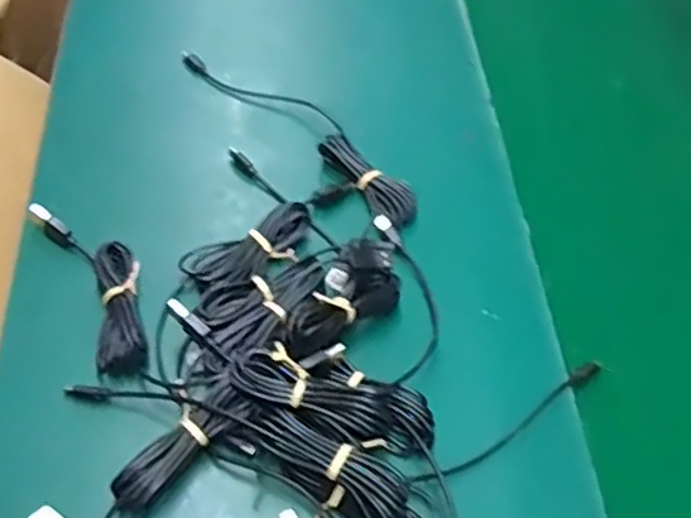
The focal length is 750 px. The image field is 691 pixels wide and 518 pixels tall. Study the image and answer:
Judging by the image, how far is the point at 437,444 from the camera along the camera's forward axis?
43.4 centimetres

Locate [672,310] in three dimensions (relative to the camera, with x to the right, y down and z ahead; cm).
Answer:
(33.6, 5.3, 78.5)

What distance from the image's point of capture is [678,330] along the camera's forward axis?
775 mm

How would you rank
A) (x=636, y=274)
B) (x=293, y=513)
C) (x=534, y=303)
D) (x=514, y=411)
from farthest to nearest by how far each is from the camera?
(x=636, y=274), (x=534, y=303), (x=514, y=411), (x=293, y=513)

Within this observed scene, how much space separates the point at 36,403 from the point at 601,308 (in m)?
0.606

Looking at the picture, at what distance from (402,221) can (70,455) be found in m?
0.263

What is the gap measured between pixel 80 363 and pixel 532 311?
0.290 m

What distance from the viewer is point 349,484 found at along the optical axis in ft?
1.277

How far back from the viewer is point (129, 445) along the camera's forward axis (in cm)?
42.6

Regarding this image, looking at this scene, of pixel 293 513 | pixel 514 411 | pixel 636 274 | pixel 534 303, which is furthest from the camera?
pixel 636 274

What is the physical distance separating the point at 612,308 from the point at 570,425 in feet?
1.310

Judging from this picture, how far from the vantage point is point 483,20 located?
1.157 metres

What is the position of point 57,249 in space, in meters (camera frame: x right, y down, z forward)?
(-0.188, -0.006, 0.487)

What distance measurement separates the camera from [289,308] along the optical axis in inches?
17.53

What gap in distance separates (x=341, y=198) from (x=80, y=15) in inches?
11.30

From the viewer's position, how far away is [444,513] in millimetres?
411

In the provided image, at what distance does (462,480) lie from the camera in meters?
0.424

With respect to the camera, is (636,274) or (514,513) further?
(636,274)

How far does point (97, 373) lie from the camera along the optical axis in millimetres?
438

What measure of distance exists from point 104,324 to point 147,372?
4.0 cm

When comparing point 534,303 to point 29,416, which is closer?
point 29,416

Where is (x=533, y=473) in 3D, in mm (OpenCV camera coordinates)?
(108, 123, 436)
